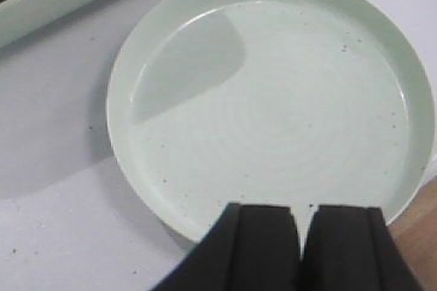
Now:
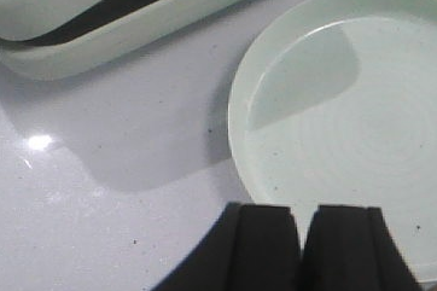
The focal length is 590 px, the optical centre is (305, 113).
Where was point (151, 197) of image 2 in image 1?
[30, 202]
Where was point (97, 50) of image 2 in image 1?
out of view
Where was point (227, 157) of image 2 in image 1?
[110, 154]
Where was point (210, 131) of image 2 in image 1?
[92, 128]
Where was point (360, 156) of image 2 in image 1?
[250, 141]
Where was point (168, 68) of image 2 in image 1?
[42, 65]
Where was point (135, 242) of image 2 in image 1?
[16, 251]
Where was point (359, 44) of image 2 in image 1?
[243, 28]
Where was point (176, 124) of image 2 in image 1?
[54, 124]
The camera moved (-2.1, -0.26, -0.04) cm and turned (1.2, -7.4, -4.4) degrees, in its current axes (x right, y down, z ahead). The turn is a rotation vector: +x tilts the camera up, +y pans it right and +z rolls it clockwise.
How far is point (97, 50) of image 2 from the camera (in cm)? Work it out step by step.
Same point in image 1: out of view, so can't triangulate
Depth by eye ≈ 31.6 cm
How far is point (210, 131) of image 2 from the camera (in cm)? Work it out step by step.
Same point in image 1: (92, 128)
Lens distortion: small
Without the rotation = (92, 128) rotated by (-1.2, 7.4, 4.4) degrees = (174, 127)
Parallax in x = 174 - 210 = -36 px
Pixels from centre = 174 - 305 = -131 px
Depth = (focal length · move right - pixels from centre · move ahead) / parallax = (590 · (-2.1) - (-131) · (-0.04)) / (-36) = (-1239 - 5.24) / (-36) = -1244.24 / (-36) = 34.6 cm
